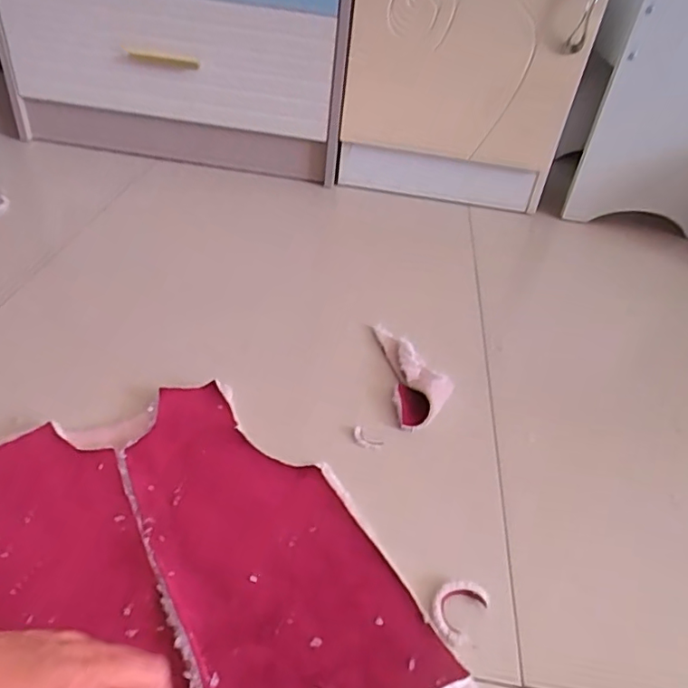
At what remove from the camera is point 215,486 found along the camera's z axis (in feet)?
1.614

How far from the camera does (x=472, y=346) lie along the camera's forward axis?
42.78 inches

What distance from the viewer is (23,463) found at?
1.604ft

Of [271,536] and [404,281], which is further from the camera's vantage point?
[404,281]

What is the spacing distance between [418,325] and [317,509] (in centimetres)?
70.6

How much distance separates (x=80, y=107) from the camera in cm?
91.5

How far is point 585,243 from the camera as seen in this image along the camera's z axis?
0.980 meters

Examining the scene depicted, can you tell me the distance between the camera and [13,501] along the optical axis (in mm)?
460

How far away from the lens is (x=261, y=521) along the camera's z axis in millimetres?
469

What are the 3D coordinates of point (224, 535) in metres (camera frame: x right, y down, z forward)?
(-0.096, 0.155, 0.457)

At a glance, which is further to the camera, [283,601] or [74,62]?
[74,62]

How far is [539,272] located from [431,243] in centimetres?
20.7

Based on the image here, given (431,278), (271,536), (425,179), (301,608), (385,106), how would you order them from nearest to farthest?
(301,608) < (271,536) < (425,179) < (431,278) < (385,106)

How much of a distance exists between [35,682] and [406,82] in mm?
1083

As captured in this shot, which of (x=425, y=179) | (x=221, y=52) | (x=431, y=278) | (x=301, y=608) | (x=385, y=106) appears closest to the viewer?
(x=301, y=608)

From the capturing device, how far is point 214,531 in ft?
1.507

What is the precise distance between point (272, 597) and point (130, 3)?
2.731 ft

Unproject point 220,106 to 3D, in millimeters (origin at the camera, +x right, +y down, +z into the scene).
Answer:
(-201, -386, 916)

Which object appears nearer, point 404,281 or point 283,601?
point 283,601

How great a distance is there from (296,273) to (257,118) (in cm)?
31.3

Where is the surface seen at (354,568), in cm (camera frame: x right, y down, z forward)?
(0.8, 17.8, 44.7)

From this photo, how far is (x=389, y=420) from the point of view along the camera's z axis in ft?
1.944

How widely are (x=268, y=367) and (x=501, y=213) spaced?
0.570 meters
